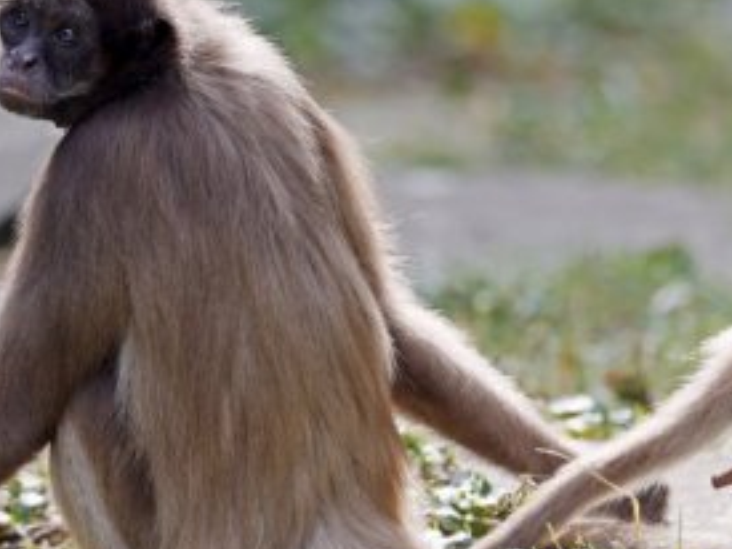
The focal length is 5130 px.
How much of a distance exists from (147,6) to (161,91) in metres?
0.21

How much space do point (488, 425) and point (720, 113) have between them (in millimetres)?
16022

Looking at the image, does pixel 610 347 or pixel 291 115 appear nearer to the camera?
pixel 291 115

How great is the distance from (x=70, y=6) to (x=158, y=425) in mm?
1047

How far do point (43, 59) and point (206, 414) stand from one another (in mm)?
966

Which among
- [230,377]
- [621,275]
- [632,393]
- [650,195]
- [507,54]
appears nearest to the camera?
[230,377]

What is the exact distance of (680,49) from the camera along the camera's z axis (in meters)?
31.0

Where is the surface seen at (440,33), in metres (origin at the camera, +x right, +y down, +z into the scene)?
(0.46, -1.50, 31.99)

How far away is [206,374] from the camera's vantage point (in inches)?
476

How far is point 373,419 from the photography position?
12459 mm

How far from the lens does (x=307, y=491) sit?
40.1 ft

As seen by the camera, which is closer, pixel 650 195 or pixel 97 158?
pixel 97 158

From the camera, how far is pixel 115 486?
40.6 ft

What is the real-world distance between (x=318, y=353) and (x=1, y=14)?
3.97 ft

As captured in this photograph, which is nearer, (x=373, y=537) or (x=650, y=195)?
(x=373, y=537)

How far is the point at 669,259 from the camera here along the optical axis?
21.4 m

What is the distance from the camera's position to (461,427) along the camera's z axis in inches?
531

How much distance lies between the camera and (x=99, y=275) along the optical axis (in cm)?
1206

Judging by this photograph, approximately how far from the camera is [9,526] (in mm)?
14619

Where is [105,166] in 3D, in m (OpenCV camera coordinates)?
(-0.62, -0.25, 12.15)

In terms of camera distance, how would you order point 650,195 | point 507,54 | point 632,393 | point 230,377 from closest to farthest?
1. point 230,377
2. point 632,393
3. point 650,195
4. point 507,54

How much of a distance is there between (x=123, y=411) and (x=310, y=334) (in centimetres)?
48

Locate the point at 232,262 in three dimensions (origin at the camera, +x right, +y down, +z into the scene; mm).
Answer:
(-313, -28, 12097)
